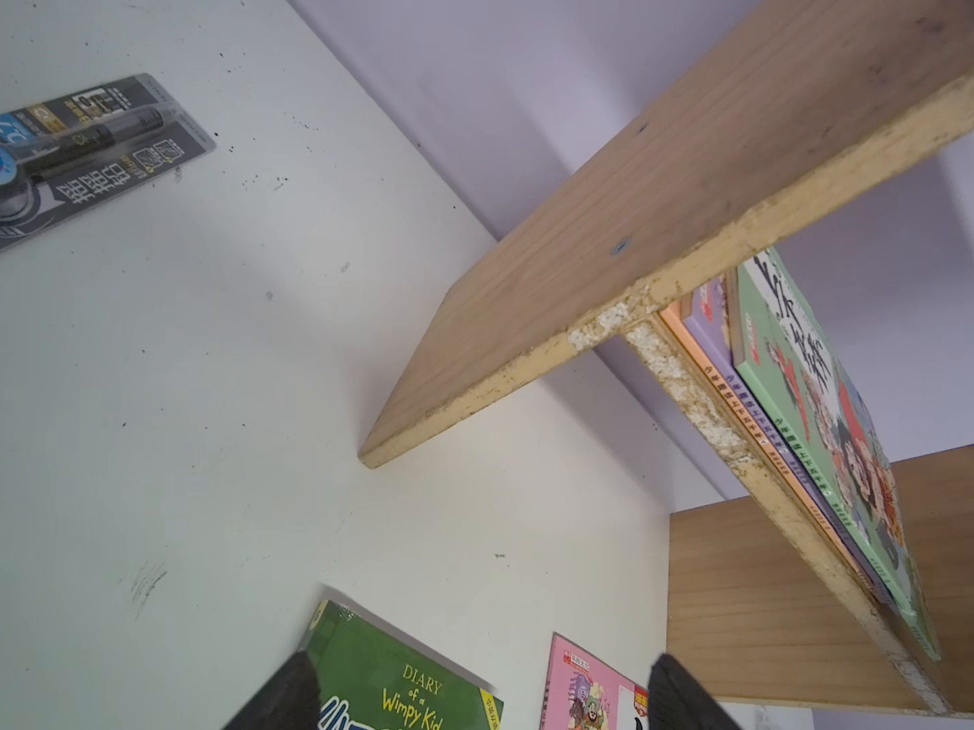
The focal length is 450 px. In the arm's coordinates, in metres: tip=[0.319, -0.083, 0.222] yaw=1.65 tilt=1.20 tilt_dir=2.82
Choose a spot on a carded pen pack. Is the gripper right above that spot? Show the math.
Carded pen pack: at (16, 167)
Going straight down, the gripper lands at: (193, 699)
Offset right in the picture ~ -0.155 m
Offset up in the picture ~ 0.220 m
Picture right, in the arm's axes = (cos(yaw), sin(yaw)) = (cos(1.65), sin(1.65)) = (-0.079, 0.997)
Picture up, in the arm's axes = (-sin(yaw), cos(yaw)) = (-0.997, -0.079)
Move = offset right * picture right + offset up * picture up = -0.155 * (-0.079, 0.997) + 0.220 * (-0.997, -0.079) = (-0.207, -0.172) m
Goal = tip + move = (0.319, -0.083) + (-0.207, -0.172) = (0.112, -0.255) m
Length of the move = sqrt((-0.207)**2 + (-0.172)**2) = 0.269 m
Lined up (within 0.02 m)? 0.269 >= 0.02, so no
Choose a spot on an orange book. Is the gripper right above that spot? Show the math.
Orange book: at (674, 325)
Going straight down, the gripper lands at: (193, 699)
Offset right in the picture ~ 0.070 m
Offset up in the picture ~ 0.113 m
Picture right, in the arm's axes = (cos(yaw), sin(yaw)) = (cos(1.65), sin(1.65)) = (-0.079, 0.997)
Picture up, in the arm's axes = (-sin(yaw), cos(yaw)) = (-0.997, -0.079)
Move = offset right * picture right + offset up * picture up = 0.070 * (-0.079, 0.997) + 0.113 * (-0.997, -0.079) = (-0.118, 0.061) m
Goal = tip + move = (0.319, -0.083) + (-0.118, 0.061) = (0.201, -0.022) m
Length of the move = sqrt((-0.118)**2 + 0.061**2) = 0.133 m
Lined up (within 0.02 m)? 0.133 >= 0.02, so no
